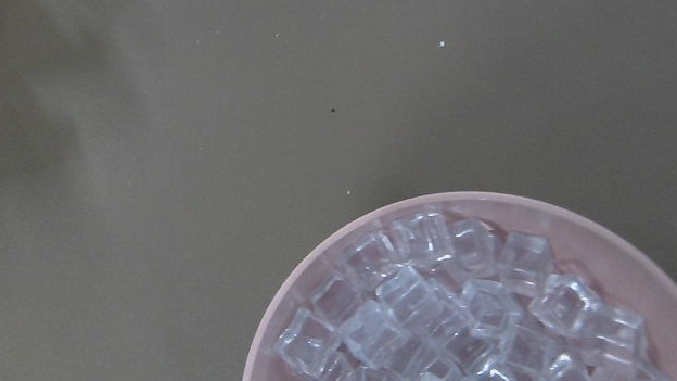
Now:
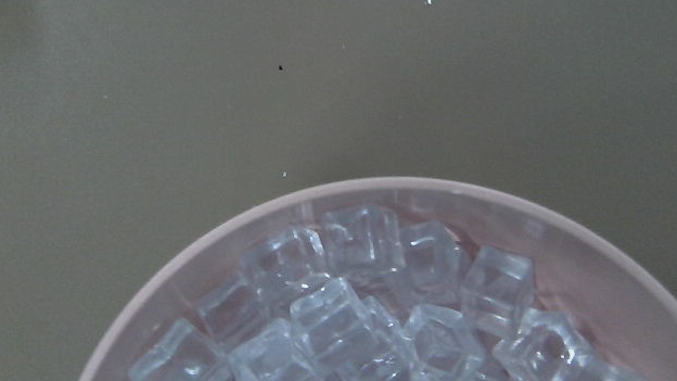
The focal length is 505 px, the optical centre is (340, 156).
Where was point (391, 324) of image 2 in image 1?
[450, 296]
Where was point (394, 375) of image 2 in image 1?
[456, 334]
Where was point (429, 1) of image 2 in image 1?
[442, 44]
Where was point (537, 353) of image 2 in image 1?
[560, 305]
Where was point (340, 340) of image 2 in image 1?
[415, 311]
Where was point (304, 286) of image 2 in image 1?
[383, 275]
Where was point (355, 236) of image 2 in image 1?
[415, 235]
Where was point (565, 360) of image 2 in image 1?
[582, 308]
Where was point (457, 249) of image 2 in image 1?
[491, 236]
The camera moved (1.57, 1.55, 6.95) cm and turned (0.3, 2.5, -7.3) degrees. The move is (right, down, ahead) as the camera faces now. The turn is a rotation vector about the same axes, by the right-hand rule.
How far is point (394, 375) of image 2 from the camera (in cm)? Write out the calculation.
In image 1: (456, 334)
Lens distortion: small
With the camera's turn undone = (456, 334) rotated by (-0.3, -2.5, 7.3) degrees = (410, 347)
Shift in y = 347 - 375 = -28 px
Pixels from centre = 347 - 156 = 191 px
Depth = (focal length · move down - pixels from centre · move ahead) / shift = (505 · 1.55 - 191 · 6.95) / (-28) = (782.75 - 1327.45) / (-28) = -544.7 / (-28) = 19.5 cm
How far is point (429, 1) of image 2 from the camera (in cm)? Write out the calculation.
In image 1: (442, 44)
Lens distortion: small
With the camera's turn undone = (442, 44) rotated by (-0.3, -2.5, 7.3) degrees = (432, 60)
Shift in y = 60 - 1 = 59 px
Pixels from centre = 60 - 156 = -96 px
Depth = (focal length · move down - pixels from centre · move ahead) / shift = (505 · 1.55 - (-96) · 6.95) / 59 = (782.75 - (-667.2)) / 59 = 1449.95 / 59 = 24.6 cm
